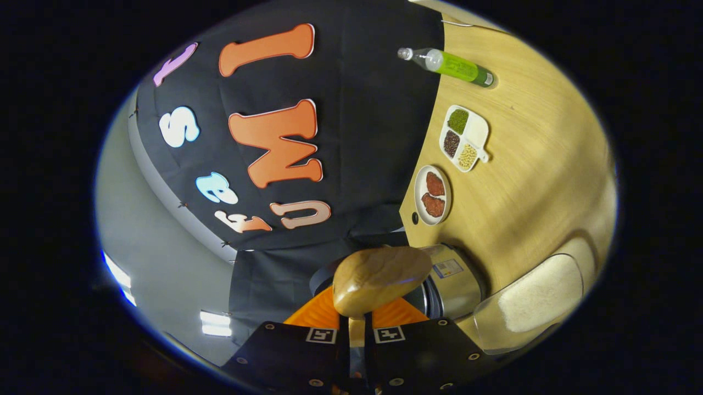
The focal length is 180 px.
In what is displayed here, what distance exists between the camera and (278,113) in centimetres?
44.2

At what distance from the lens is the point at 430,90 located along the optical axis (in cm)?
41.3

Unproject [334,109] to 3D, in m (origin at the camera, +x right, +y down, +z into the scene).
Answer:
(-0.057, -0.319, 0.467)

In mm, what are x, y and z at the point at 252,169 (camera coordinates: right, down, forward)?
(-393, -144, 597)

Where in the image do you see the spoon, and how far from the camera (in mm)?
(380, 278), 74 mm

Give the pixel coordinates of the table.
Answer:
[527,164]

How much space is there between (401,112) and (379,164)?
0.252 meters

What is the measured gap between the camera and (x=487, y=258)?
0.986 ft

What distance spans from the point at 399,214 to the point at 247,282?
1323mm

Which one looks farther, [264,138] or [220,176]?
[220,176]

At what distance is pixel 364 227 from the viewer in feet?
3.583

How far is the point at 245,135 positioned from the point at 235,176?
24.5 centimetres

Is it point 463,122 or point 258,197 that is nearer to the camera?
point 463,122

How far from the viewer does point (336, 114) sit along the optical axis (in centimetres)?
48.3

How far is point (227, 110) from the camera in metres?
0.388

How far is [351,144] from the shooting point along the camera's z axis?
0.585 meters

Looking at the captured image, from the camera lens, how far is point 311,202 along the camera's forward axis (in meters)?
0.816

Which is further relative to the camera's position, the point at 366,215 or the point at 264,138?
the point at 366,215

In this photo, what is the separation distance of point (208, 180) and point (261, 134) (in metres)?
0.414
